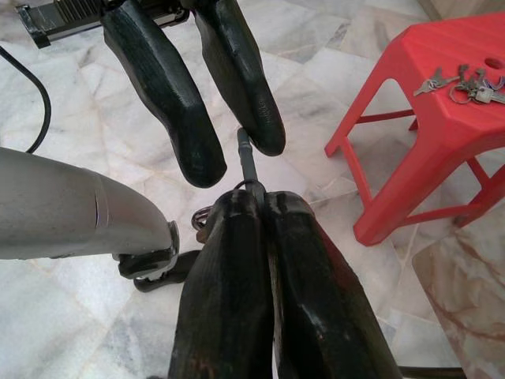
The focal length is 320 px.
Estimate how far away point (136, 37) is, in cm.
10.6
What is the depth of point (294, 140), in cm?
101.0
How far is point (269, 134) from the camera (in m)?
0.123
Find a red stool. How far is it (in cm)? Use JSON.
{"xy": [456, 132], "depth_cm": 51.5}
